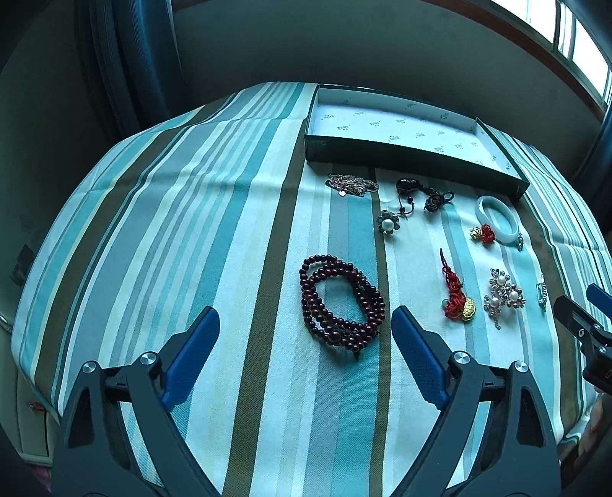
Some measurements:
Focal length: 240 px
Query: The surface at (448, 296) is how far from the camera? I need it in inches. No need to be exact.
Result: It's about 7 inches away.
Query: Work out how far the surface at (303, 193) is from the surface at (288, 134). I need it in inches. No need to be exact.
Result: Best guess: 5 inches.
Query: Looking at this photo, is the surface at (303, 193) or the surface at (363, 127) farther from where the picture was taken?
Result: That would be the surface at (363, 127).
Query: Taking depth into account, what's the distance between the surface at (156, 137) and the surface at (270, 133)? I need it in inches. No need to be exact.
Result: approx 9 inches
